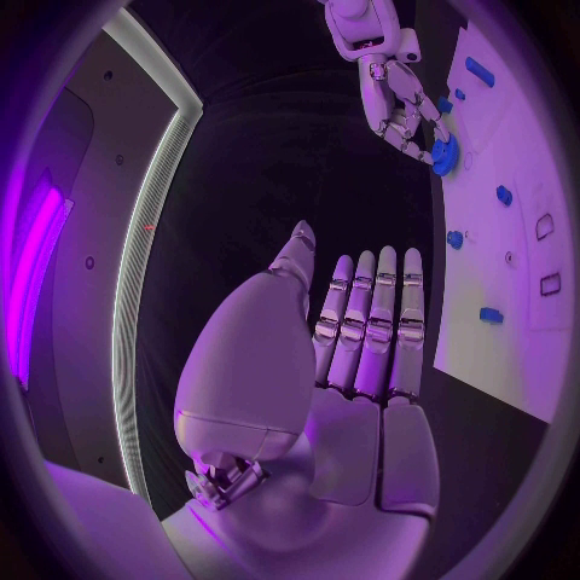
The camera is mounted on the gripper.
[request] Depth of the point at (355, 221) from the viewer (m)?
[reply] 0.552
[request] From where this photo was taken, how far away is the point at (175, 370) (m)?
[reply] 0.694
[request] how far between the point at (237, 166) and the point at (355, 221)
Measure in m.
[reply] 0.641
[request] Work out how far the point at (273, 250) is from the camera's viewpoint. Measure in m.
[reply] 0.624
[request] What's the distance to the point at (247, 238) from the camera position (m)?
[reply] 0.665
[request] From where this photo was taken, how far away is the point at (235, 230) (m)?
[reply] 0.689
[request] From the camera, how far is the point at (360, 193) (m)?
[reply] 0.558
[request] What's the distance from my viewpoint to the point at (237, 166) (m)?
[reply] 0.743
